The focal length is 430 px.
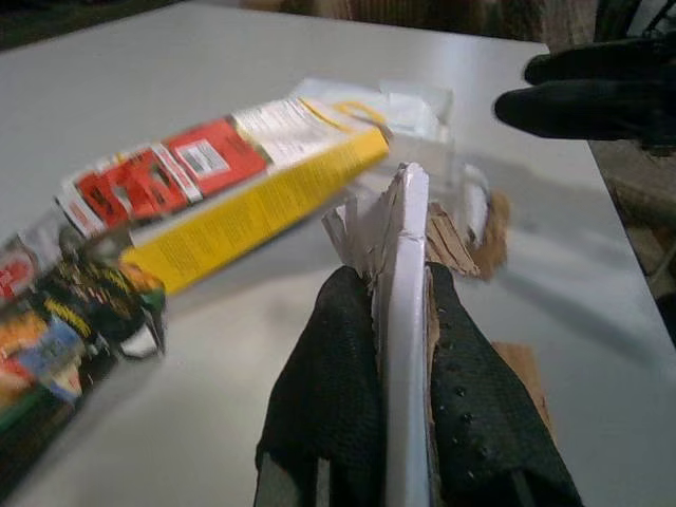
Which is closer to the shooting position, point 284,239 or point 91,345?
point 91,345

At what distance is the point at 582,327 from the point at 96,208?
10.29 inches

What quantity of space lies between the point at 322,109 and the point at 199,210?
0.114m

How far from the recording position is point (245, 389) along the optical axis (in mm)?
192

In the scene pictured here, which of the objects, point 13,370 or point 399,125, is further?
point 399,125

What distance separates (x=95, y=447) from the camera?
0.169 meters

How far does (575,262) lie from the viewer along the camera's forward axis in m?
0.276

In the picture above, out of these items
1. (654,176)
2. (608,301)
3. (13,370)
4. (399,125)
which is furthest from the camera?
(654,176)

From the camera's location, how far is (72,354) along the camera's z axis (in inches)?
6.63

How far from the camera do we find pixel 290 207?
0.238m

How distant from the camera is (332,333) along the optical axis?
0.067m

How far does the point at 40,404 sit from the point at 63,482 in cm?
3.0

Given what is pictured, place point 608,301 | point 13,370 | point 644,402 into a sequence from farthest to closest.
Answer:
point 608,301, point 644,402, point 13,370

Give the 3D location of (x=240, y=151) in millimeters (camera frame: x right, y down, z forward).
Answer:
(-57, -58, 233)

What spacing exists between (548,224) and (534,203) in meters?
0.027

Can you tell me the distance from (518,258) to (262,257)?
0.161 m

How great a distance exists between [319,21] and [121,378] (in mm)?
741

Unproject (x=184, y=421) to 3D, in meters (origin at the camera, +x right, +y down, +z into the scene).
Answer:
(-0.067, 0.068, 0.179)

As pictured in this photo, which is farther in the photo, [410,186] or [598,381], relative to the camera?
[598,381]

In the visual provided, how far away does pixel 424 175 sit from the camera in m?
0.092

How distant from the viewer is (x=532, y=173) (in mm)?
362

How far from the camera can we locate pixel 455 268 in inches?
9.96

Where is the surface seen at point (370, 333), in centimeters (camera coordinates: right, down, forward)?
(0.4, 1.2, 7.0)
